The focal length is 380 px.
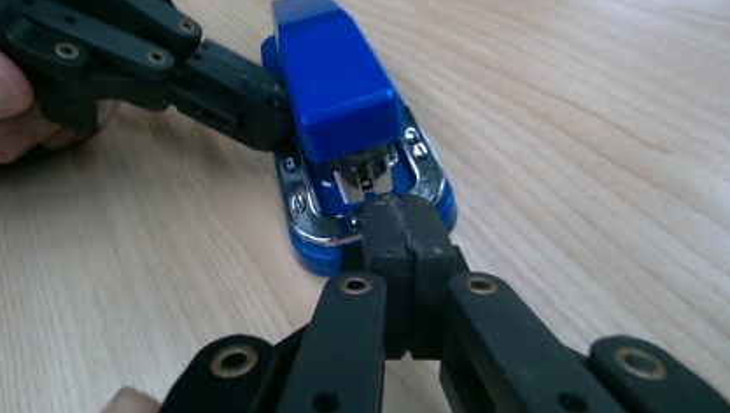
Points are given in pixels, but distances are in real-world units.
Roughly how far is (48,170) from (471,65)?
0.204 metres

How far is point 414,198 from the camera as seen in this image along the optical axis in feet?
0.310

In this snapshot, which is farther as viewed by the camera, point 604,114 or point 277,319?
point 604,114

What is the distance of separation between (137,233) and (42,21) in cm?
7.7

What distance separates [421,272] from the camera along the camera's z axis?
0.072m

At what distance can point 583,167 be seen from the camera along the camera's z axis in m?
0.136

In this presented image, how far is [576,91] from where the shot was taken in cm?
15.6

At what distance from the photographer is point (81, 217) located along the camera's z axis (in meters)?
0.159

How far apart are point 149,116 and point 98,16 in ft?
0.233

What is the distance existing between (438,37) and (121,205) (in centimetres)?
16.5

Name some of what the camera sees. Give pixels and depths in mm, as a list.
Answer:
- stapler (340, 91): 87 mm

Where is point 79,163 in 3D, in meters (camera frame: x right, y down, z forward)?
(-0.135, -0.020, 0.178)

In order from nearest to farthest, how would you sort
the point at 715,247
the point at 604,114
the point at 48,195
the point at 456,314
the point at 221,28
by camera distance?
the point at 456,314 → the point at 715,247 → the point at 604,114 → the point at 48,195 → the point at 221,28

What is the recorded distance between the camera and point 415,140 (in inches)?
5.20

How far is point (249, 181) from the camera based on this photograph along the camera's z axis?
0.156 meters

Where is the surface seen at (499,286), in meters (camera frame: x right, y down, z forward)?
(0.024, 0.014, 0.068)

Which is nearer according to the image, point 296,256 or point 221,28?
point 296,256

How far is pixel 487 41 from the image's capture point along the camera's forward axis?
0.598 ft
